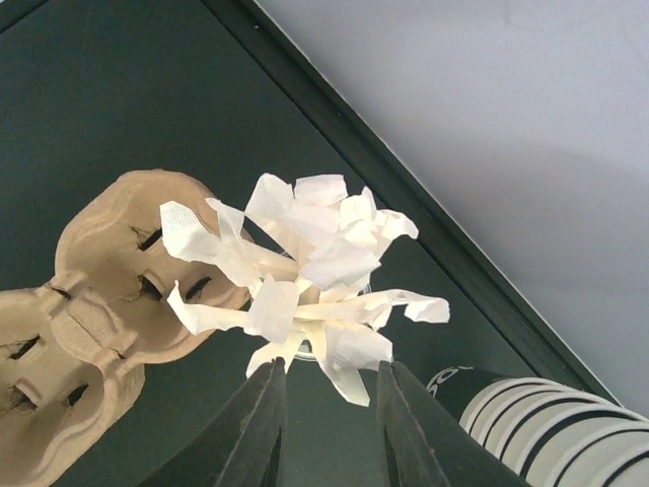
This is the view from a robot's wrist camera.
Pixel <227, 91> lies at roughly 0.350 m from the camera.
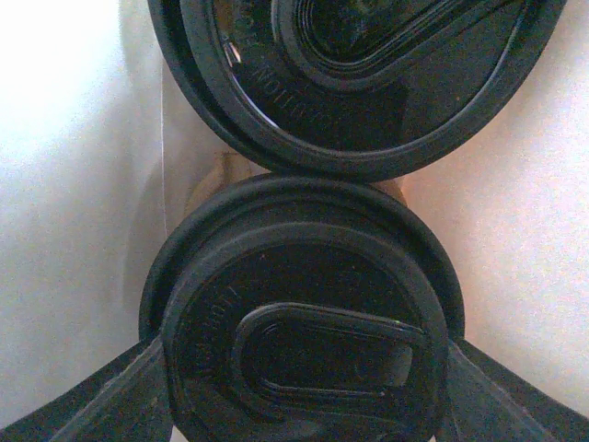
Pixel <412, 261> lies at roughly 0.079 m from the camera.
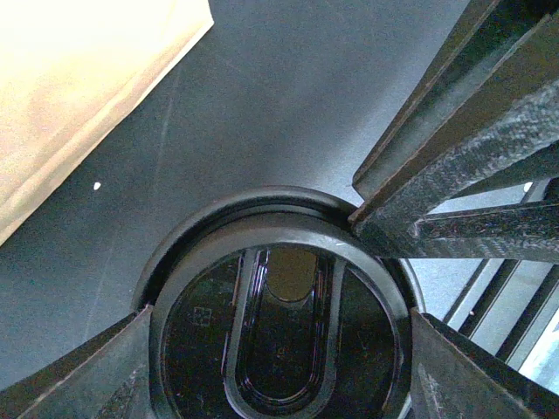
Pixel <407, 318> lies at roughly 0.089 m from the camera.
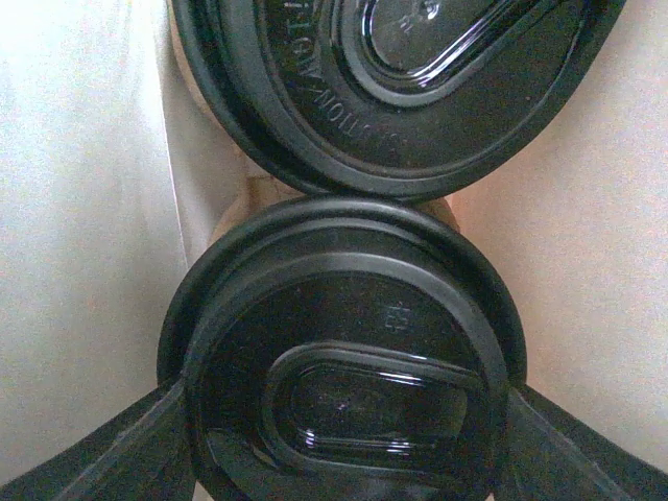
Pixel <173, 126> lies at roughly 0.163 m from the camera.
